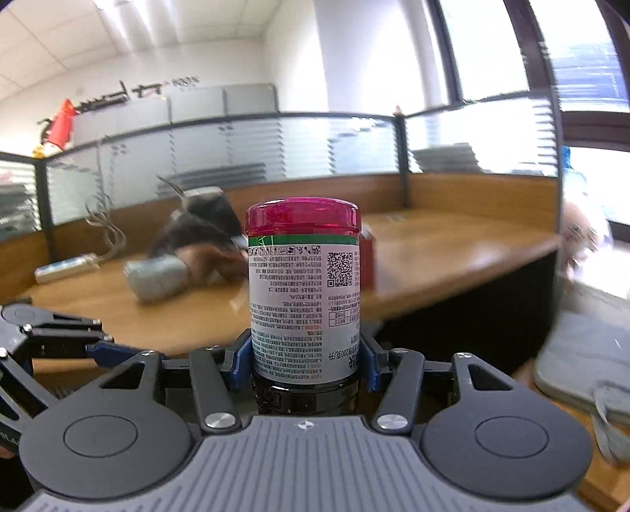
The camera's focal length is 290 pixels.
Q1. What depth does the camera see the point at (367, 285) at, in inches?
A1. 14.1

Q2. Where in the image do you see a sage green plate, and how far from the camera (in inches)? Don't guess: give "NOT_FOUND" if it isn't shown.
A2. NOT_FOUND

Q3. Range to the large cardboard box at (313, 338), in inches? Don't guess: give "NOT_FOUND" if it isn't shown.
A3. NOT_FOUND

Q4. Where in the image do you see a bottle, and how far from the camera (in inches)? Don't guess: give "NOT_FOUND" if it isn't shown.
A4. (303, 295), 3.7 in

